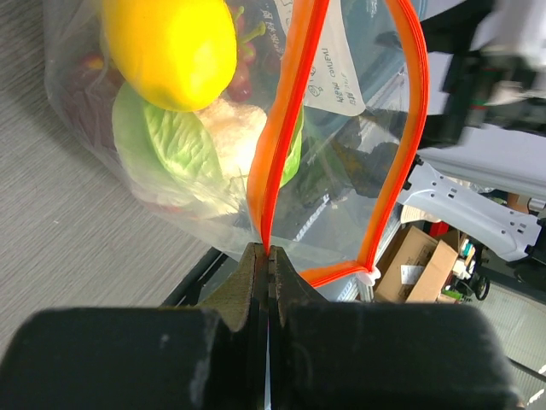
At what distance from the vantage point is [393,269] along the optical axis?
4.397ft

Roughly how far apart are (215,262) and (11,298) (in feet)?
0.800

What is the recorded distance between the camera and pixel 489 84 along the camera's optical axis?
261mm

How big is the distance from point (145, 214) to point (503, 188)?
0.789 metres

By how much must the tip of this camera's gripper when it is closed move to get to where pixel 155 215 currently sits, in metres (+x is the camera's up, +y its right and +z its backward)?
(0.009, -0.127, -0.219)

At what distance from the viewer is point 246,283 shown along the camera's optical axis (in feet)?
0.311

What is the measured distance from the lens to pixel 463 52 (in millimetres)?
293

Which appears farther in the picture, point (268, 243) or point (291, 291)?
point (268, 243)

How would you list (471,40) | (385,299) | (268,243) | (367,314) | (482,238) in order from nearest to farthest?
1. (367,314)
2. (268,243)
3. (471,40)
4. (482,238)
5. (385,299)

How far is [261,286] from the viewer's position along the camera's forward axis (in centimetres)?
9.4

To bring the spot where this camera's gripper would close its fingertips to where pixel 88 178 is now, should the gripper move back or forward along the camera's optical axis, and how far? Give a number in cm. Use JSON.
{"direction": "forward", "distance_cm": 15.2}

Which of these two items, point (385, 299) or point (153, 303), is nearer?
point (153, 303)

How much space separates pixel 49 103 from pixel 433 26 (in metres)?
0.333

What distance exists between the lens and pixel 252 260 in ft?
0.381

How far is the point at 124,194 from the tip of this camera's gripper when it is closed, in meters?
0.237

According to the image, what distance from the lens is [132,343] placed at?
32 mm

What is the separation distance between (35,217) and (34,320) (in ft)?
0.989

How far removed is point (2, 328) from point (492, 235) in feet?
1.932

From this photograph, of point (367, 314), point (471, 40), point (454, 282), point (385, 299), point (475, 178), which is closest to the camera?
point (367, 314)

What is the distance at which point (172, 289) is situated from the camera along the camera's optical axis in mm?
427

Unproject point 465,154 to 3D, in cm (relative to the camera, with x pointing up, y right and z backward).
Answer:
(12.7, 46.1, -80.0)

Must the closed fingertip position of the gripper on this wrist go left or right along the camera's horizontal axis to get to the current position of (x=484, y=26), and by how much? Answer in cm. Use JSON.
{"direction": "right", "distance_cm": 17.2}

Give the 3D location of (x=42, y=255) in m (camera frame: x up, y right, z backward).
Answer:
(-0.043, -0.205, -0.293)

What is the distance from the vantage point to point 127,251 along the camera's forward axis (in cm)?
35.8

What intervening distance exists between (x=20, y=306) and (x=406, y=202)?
19.84 inches

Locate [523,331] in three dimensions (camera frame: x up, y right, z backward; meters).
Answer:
(-1.353, 2.707, -3.592)

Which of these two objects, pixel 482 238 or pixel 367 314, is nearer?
pixel 367 314
